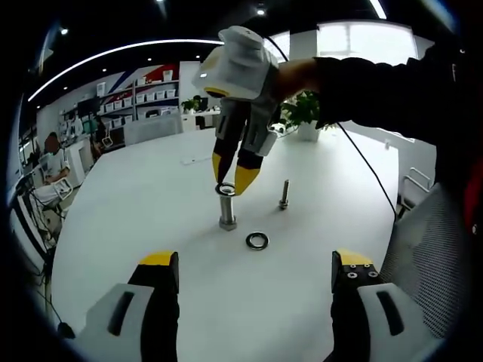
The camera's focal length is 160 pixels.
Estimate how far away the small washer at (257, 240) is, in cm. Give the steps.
True size ≈ 3.6 cm
Edges: (245, 240), (269, 240)
Size in the image = 269 − 245 = 24 px
Depth = focal length × true size / size in the image = 160 × 3.6 / 24 = 24.0 cm
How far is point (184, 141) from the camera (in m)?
0.783
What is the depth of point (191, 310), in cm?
13.2
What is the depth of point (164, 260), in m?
0.085
